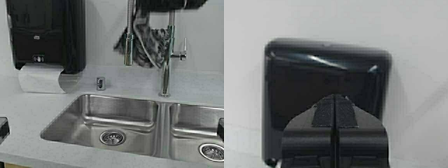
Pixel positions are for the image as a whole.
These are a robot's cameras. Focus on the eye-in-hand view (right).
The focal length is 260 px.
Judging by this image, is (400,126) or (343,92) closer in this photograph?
(343,92)

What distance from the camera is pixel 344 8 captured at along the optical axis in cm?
68.0

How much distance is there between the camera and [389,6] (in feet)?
2.16

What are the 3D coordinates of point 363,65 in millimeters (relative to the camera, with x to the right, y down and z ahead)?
(62, -41, 573)

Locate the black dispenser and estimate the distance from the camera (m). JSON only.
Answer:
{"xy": [326, 86], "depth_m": 0.583}

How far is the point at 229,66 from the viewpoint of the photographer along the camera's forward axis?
31.50 inches

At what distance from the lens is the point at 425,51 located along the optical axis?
672 millimetres

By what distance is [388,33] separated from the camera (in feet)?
2.23

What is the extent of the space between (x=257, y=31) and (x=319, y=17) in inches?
7.47

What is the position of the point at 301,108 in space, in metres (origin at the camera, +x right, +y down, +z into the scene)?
(-0.083, 0.057, 0.605)

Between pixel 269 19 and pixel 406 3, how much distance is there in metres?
0.37

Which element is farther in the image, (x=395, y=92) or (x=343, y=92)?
(x=395, y=92)

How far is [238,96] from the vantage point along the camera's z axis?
0.82 meters

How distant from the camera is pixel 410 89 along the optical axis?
70.5 cm

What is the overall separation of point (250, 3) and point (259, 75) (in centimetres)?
20.9

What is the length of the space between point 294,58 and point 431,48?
352 millimetres

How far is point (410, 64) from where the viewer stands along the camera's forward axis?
689mm
